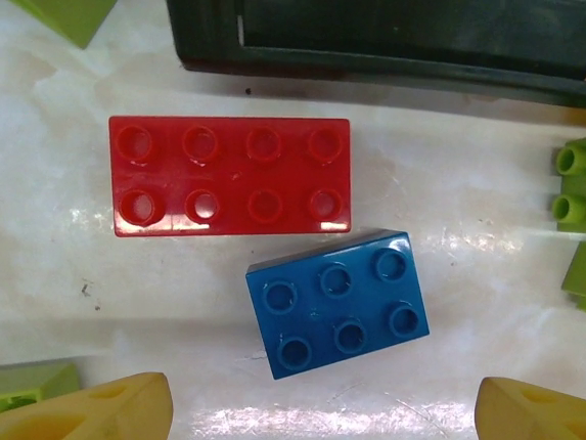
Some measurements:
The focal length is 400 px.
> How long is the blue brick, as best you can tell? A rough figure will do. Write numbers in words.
five centimetres
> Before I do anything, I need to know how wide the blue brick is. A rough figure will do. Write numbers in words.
three centimetres
